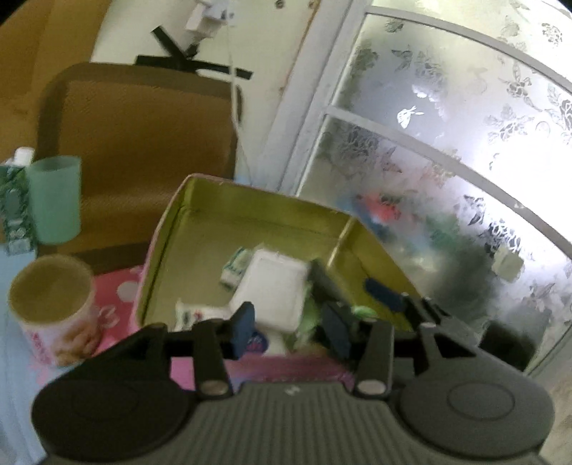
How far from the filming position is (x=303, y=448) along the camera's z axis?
0.121 feet

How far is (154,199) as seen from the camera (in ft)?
1.28

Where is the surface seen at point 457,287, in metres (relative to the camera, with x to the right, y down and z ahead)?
(0.300, 0.086, 0.409)

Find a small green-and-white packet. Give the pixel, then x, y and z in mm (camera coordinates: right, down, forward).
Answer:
[234,267], at (-68, 31, 296)

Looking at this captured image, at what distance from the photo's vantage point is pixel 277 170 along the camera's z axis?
592 millimetres

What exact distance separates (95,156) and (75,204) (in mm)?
81

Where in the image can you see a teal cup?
(53,199)

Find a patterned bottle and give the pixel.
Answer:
(14, 211)

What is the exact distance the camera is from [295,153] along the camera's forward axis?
0.58 metres

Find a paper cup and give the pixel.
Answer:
(53, 307)

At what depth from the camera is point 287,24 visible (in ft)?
1.32

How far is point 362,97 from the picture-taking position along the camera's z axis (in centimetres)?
45.9

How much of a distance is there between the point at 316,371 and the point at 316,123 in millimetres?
497

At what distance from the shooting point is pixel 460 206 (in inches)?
14.89

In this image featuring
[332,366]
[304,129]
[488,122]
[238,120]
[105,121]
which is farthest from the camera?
[304,129]

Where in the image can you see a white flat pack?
(275, 286)

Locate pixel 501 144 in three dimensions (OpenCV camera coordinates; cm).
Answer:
(33.7, -15.4, 30.6)

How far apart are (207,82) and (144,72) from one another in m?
0.11

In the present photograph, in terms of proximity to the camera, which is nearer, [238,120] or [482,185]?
[482,185]

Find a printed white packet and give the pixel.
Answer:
(195, 315)

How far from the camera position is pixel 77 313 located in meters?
0.15

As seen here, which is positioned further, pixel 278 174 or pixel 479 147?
pixel 278 174

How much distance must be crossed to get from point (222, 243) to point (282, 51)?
402 millimetres
